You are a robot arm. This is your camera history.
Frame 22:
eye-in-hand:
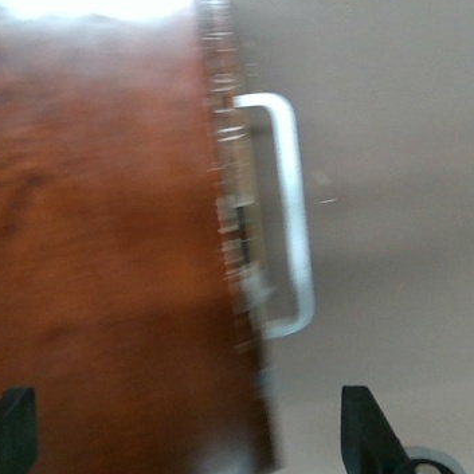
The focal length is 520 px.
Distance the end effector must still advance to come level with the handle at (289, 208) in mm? 342 millimeters
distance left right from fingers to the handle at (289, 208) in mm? right by 75 millimeters
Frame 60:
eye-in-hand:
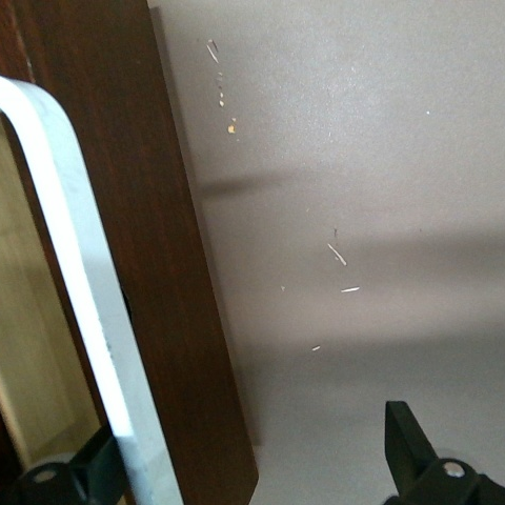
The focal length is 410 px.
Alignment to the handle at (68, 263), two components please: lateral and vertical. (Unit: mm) left by 52 millimeters; up by 65 millimeters
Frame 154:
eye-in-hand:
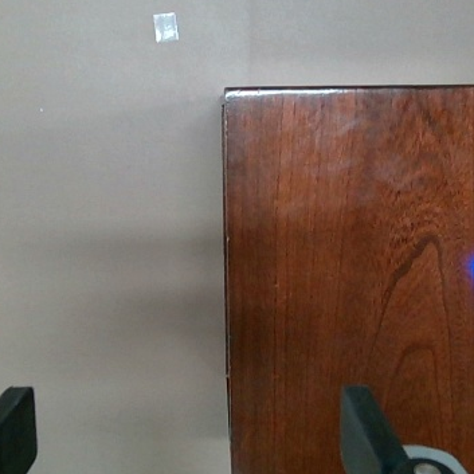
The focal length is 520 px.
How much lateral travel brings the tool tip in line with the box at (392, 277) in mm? right by 143 millimeters
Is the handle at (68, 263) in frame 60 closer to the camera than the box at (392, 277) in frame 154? yes
